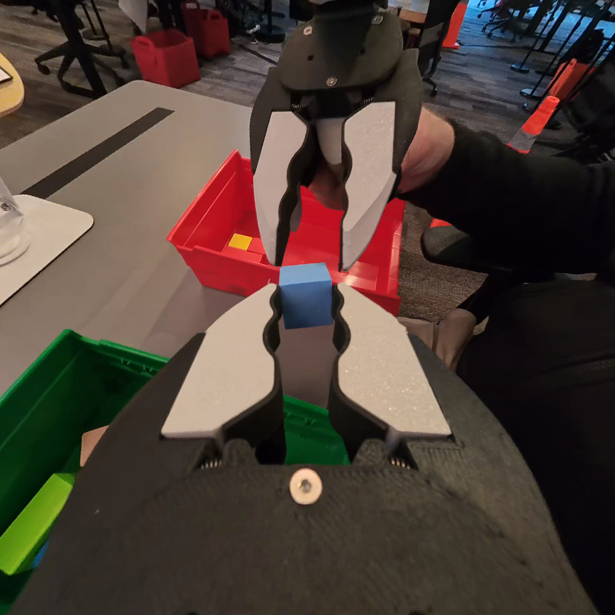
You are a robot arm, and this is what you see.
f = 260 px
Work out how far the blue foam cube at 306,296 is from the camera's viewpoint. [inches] That's 4.9 inches.
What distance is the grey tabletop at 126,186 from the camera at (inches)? 19.5 inches, roughly.
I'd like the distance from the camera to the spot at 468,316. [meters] About 0.408 meters.
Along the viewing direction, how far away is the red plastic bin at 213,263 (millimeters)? That's 320 millimeters.
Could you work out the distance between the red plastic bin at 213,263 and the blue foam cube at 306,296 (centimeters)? About 23.2 centimeters apart.
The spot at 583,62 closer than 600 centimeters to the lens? Yes
